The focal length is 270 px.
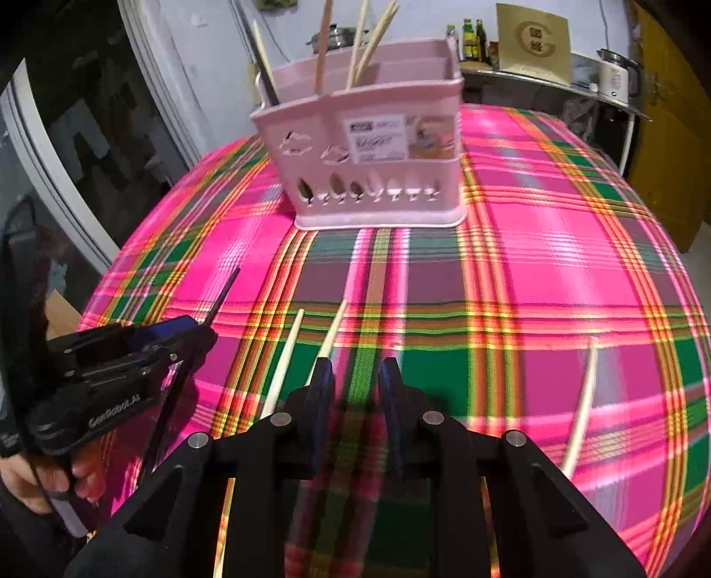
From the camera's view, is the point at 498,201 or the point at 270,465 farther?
the point at 498,201

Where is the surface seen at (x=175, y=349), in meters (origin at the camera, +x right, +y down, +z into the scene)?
(-0.113, 0.032, 0.144)

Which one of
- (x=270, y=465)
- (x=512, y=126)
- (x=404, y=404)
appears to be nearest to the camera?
(x=270, y=465)

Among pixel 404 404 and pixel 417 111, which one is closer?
pixel 404 404

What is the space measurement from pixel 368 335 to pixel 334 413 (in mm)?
48

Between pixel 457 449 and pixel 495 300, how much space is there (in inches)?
4.29

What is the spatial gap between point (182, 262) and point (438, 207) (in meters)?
0.257

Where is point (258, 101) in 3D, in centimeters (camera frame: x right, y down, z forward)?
(-47.4, -98.0, 104.2)

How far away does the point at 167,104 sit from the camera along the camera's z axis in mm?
744

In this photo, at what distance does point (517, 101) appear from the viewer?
2.988 ft

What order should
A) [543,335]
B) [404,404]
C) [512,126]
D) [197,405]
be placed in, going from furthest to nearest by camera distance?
[512,126] → [197,405] → [543,335] → [404,404]

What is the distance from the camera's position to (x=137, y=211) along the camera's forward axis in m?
2.153

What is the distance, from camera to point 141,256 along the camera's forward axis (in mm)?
302

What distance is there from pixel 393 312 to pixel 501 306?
65 mm

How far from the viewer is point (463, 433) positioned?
6.9cm

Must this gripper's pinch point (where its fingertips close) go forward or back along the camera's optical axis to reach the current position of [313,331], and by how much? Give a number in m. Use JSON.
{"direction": "forward", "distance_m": 0.034}

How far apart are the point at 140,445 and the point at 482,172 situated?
38.6 cm

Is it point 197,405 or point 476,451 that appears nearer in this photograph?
point 476,451

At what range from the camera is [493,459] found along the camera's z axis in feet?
0.208

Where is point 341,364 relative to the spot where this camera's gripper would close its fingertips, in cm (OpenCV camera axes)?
(-0.8, 0.0, 1.8)

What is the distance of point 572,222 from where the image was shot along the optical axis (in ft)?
0.553

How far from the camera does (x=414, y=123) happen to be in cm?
13.9

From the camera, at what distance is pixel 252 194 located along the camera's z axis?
1.001 feet

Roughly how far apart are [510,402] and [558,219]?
0.161 metres

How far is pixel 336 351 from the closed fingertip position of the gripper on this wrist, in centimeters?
2.6

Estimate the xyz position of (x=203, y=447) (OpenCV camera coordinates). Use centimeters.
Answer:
(-4.4, 4.4, 6.2)

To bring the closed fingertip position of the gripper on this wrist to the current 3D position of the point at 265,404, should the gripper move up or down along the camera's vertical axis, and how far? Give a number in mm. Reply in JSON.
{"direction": "down", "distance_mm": 23}
